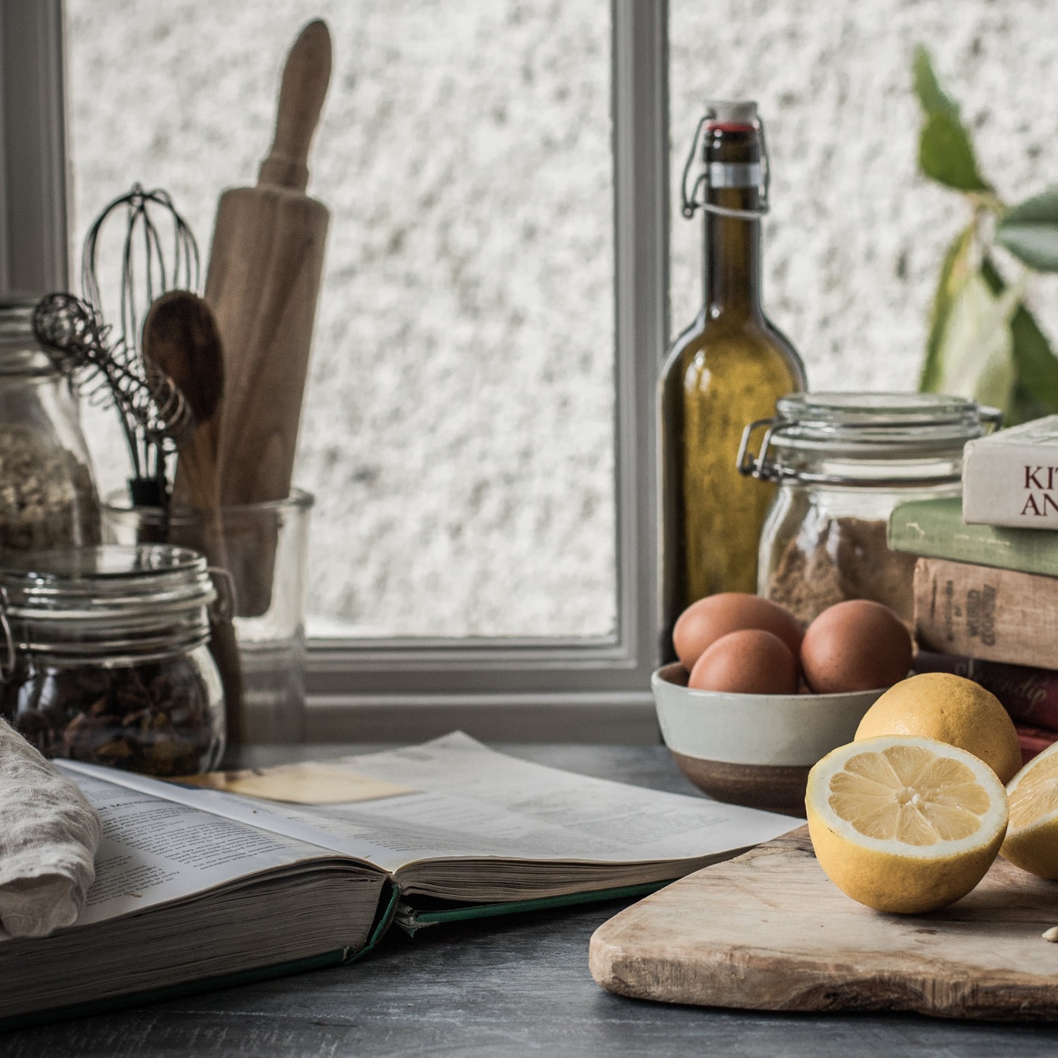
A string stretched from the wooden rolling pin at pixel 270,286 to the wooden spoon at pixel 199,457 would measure 8.7 cm.
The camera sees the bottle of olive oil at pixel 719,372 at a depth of 117.0 cm.
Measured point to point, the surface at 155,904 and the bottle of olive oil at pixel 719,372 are 43.1 cm apart.
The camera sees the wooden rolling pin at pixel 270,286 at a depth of 115.5 cm.
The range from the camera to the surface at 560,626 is 130.3 cm.
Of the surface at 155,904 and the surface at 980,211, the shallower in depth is the surface at 155,904.
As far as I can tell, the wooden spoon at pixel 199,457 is 113.1 cm from the camera.
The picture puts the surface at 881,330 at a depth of 128.0 cm.
